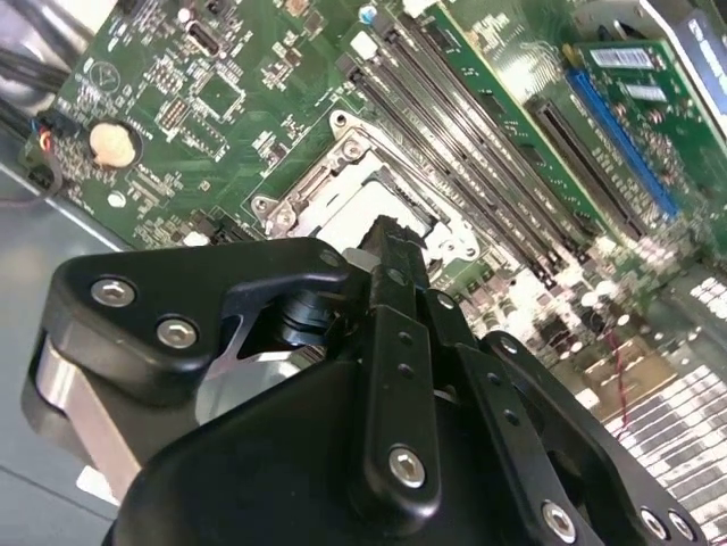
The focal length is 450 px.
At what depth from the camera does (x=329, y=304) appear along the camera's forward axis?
0.109m

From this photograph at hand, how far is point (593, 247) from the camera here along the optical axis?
8.87 inches

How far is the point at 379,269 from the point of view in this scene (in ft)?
0.407

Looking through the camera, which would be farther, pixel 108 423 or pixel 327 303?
pixel 327 303

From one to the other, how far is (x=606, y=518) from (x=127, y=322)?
0.290ft

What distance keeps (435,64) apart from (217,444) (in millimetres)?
179

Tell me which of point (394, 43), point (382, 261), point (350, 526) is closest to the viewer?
point (350, 526)

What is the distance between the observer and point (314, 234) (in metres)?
0.221

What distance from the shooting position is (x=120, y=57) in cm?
19.0

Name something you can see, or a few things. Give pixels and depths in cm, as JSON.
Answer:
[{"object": "socket", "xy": [324, 187], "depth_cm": 21.2}]

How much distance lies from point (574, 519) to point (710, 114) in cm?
13.6

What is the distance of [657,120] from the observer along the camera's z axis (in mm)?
160

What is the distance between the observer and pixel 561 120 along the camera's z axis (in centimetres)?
19.8

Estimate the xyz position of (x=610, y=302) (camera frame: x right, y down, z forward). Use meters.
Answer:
(0.141, 0.018, 0.253)

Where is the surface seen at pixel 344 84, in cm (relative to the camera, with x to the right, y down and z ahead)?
(-0.7, -8.2, 19.7)

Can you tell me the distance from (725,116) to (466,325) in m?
0.109

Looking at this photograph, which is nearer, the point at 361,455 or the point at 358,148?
the point at 361,455

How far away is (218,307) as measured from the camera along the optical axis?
0.079 meters
